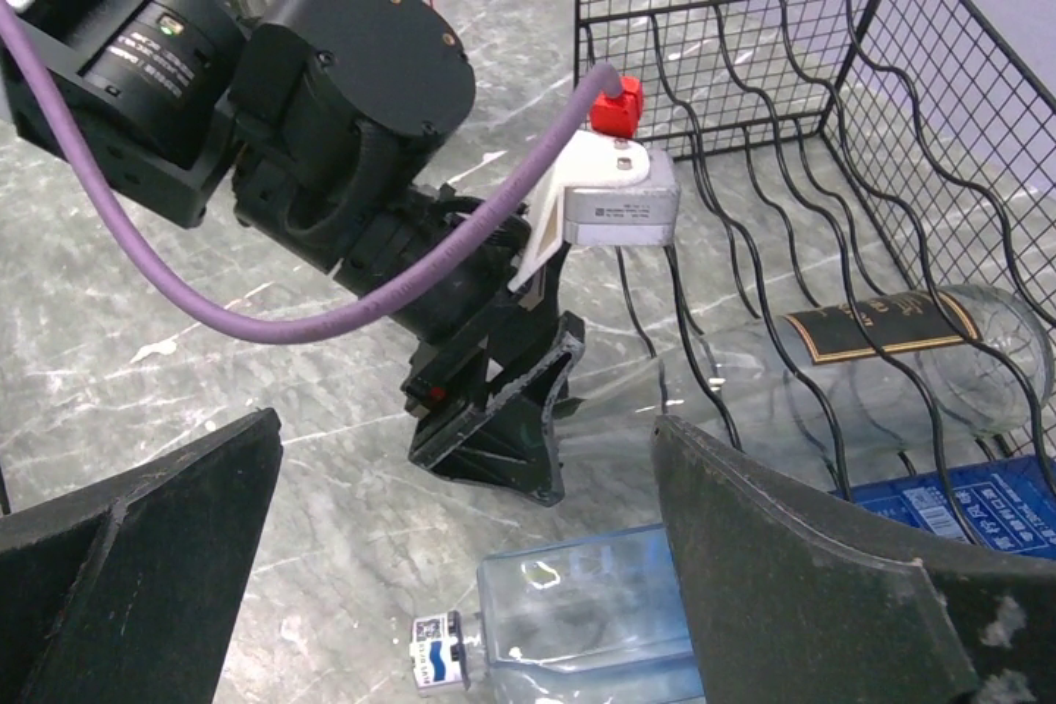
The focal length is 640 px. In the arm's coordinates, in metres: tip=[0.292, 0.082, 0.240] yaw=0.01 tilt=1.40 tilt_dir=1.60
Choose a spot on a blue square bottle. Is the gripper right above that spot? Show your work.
Blue square bottle: pixel (585, 616)
Going straight down, the gripper lands at: (510, 570)
Error right in the picture ~ 0.032 m
Error up in the picture ~ -0.020 m
Picture right, in the arm's axes = (cos(yaw), sin(yaw)) = (cos(0.01), sin(0.01)) = (1.000, 0.010)
Picture up, in the arm's axes = (-sin(yaw), cos(yaw)) = (-0.010, 1.000)
Move = error right * picture right + error up * picture up = 0.032 * (1.000, 0.010) + (-0.020) * (-0.010, 1.000) = (0.032, -0.020) m
Target = tip + move = (0.292, 0.082) + (0.032, -0.020) = (0.324, 0.062) m
Distance to move = sqrt(0.032**2 + (-0.020)**2) = 0.038 m
Lined up (within 0.02 m)? 0.038 >= 0.02, so no
